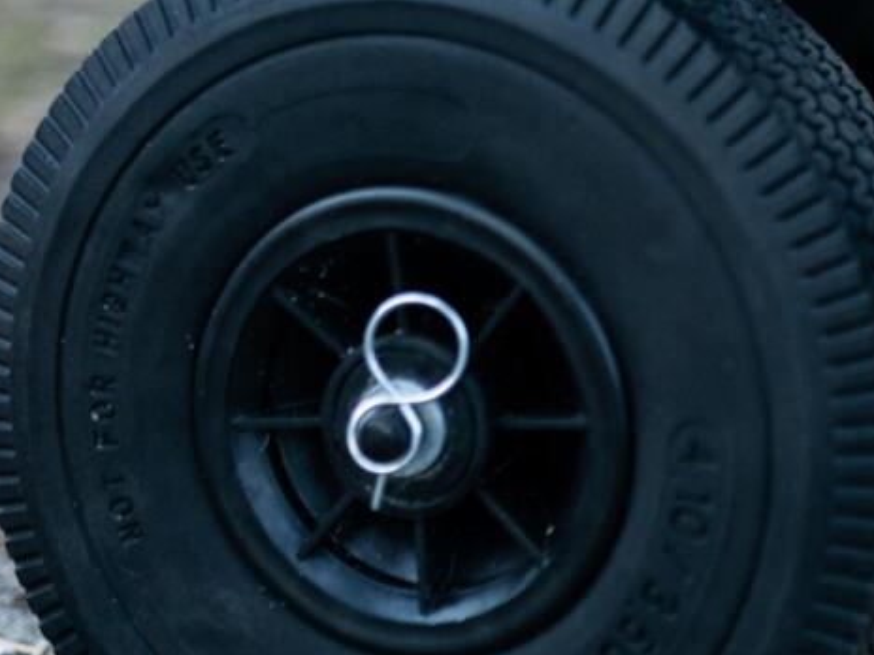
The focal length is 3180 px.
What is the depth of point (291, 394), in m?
0.846
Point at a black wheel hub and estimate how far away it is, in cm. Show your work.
Location: (475, 448)
Edges: (302, 211), (520, 633)
Apparent size = √((520 - 302)² + (633 - 211)²) = 475 px
Real size ≈ 12.4 cm
Depth = focal length × real size / apparent size = 3180 × 12.4 / 475 = 83.0 cm
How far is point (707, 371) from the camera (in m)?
0.786
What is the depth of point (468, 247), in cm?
81.1
